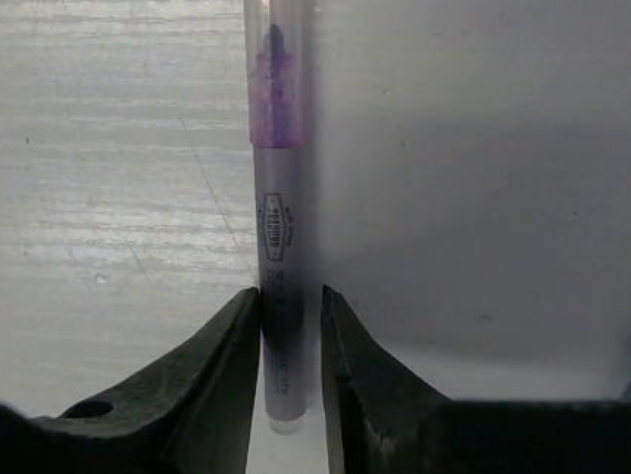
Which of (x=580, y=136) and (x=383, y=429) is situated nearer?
(x=383, y=429)

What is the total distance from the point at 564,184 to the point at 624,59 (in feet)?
0.09

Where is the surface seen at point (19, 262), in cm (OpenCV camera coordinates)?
(-8.1, 0.7, 15.6)

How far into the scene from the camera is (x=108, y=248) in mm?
151

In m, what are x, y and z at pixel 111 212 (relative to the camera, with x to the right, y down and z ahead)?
(-0.052, -0.006, 0.147)

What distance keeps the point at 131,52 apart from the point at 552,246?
0.11 metres

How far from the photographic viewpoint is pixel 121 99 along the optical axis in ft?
0.45

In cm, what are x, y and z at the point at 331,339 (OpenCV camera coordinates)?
(0.3, 2.1, 12.0)

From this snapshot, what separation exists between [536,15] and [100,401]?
0.356ft

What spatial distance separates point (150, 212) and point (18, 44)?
1.95 inches

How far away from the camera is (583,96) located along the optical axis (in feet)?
0.40

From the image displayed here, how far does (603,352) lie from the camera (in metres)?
0.14

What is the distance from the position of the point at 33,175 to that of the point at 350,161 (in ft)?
0.27

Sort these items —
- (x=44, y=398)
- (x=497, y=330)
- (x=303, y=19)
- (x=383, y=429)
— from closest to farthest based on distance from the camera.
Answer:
(x=383, y=429) → (x=303, y=19) → (x=497, y=330) → (x=44, y=398)

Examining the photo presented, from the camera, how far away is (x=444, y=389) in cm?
15.5

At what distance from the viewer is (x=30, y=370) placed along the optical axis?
17.0cm

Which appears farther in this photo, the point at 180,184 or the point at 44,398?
the point at 44,398

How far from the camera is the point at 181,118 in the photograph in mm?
135

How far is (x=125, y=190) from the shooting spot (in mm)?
144

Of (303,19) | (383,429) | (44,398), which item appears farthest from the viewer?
(44,398)

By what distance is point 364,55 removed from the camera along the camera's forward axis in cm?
12.5

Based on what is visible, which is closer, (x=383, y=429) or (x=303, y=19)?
(x=383, y=429)

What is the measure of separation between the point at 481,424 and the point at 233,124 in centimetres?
11.1
